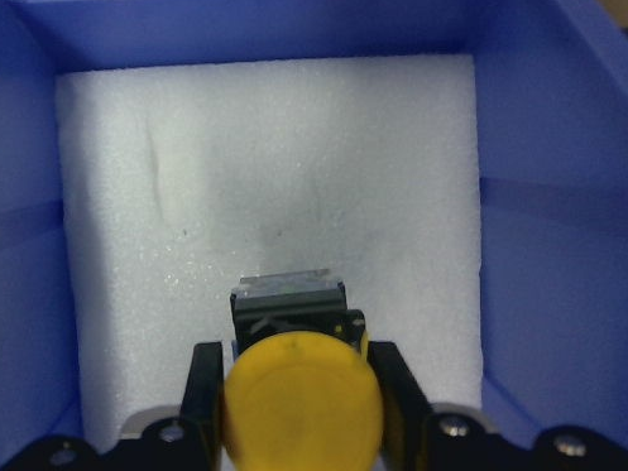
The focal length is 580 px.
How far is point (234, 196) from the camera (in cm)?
24.2
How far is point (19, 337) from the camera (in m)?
0.200
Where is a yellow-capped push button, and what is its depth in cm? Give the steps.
Location: (302, 408)
Edge pixels: (225, 400), (380, 400)
Apparent size = 380 - 225 = 155 px
Actual size ≈ 3.4 cm
Depth = focal length × actual size / apparent size = 580 × 3.4 / 155 = 12.7 cm
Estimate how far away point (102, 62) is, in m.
0.239
